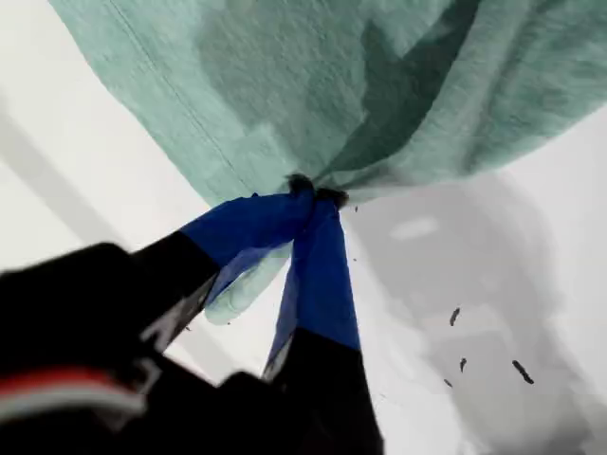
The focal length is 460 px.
estimated depth of pixel <116, 188> (meters):
0.24
pixel <487, 441> observed depth (meters):
0.26
true distance pixel <503, 440> to pixel <116, 188> (meters):
0.25
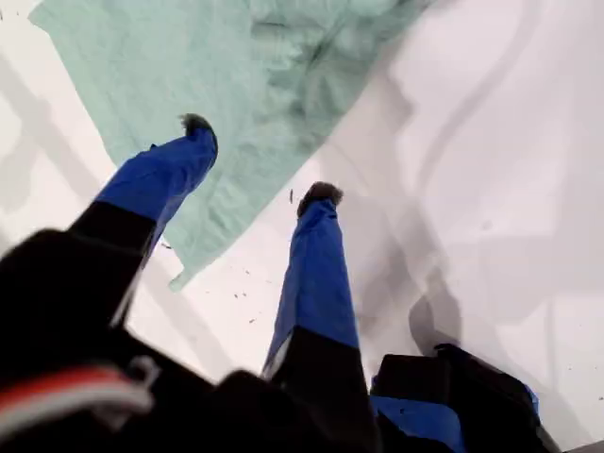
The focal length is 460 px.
estimated depth of pixel <258, 162> (meters):
0.33
pixel <405, 185> observed depth (meters):
0.31
true distance pixel <543, 227> to pixel <441, 51> (meters):
0.12
